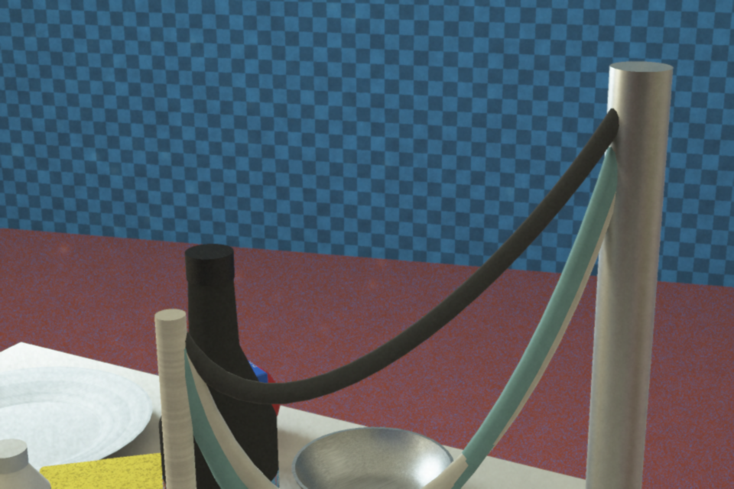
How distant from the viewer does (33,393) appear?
120.7 centimetres

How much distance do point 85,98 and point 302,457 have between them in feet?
11.683

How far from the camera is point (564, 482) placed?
1045mm

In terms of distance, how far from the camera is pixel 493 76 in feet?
12.941

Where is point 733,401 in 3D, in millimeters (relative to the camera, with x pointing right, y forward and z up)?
(978, 3132, -419)

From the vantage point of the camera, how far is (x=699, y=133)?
150.62 inches

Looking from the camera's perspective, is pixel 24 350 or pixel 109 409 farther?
pixel 24 350

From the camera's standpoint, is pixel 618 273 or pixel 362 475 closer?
pixel 618 273

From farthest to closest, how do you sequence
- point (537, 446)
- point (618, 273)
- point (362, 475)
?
point (537, 446) > point (362, 475) > point (618, 273)

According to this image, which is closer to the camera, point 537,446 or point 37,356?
point 37,356

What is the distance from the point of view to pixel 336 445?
3.483 feet

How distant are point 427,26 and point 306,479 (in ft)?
10.143

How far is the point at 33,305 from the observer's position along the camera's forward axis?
3.842 m

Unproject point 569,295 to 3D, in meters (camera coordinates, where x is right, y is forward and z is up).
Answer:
(0.090, 0.523, -0.023)

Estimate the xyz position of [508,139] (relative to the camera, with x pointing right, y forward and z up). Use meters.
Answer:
(0.480, 3.998, 0.358)

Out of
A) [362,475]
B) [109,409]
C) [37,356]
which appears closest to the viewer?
[362,475]

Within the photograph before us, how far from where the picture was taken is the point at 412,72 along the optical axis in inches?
158.00

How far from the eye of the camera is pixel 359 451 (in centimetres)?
106.6

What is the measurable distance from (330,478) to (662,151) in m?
0.606

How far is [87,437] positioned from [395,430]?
0.299 m

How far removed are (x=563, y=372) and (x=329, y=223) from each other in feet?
4.116

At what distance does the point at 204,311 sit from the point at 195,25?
3580 mm

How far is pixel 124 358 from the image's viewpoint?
3.428 metres
